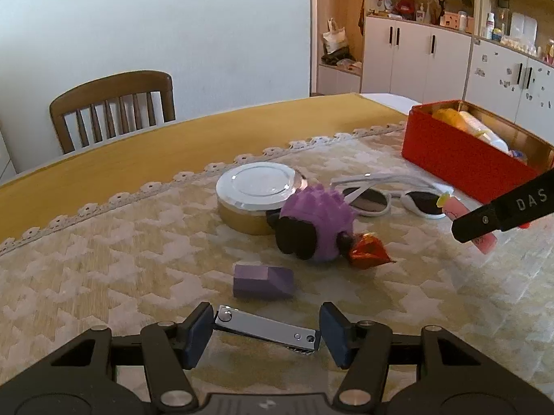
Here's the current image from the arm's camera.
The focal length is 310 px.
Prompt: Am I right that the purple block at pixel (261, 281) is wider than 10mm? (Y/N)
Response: Y.

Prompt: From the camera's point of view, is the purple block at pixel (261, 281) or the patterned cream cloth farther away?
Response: The patterned cream cloth.

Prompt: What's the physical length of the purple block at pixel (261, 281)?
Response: 37mm.

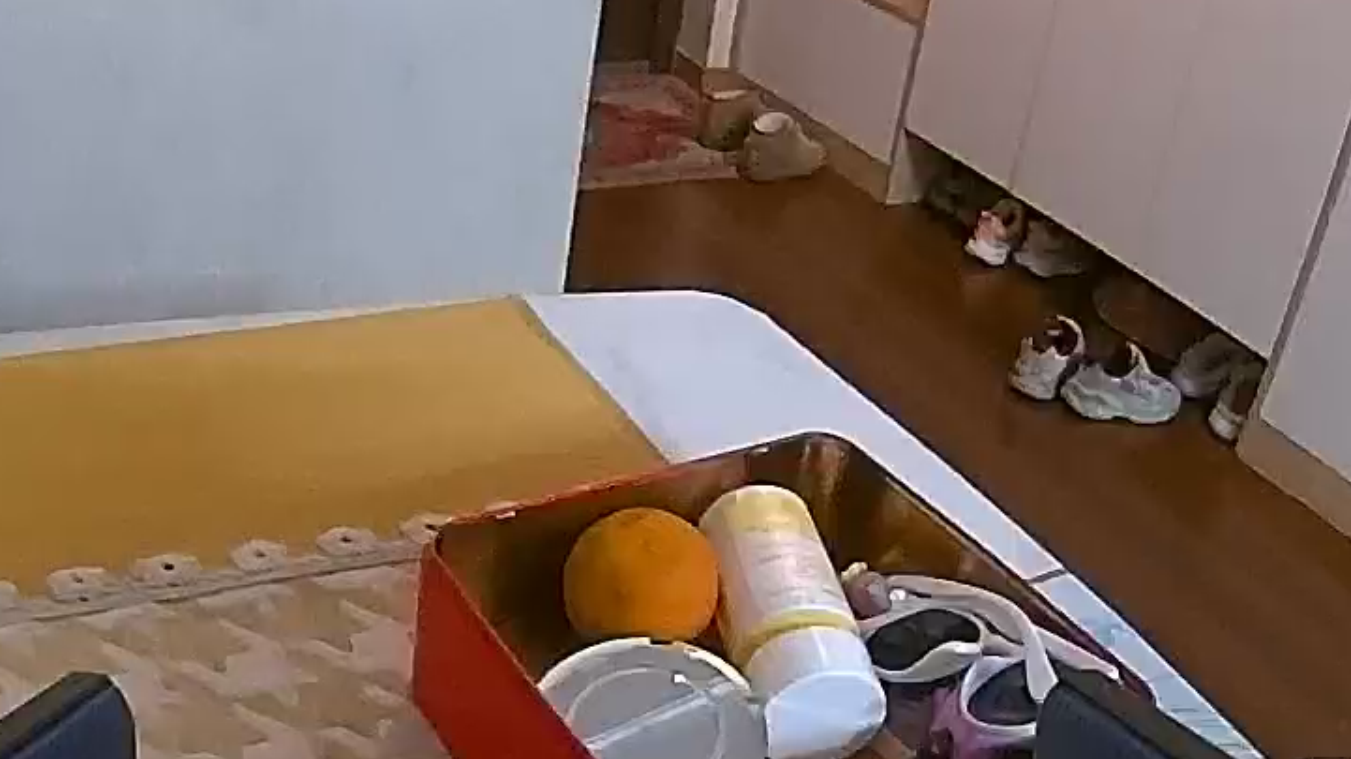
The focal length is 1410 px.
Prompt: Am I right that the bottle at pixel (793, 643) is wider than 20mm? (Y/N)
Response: Y.

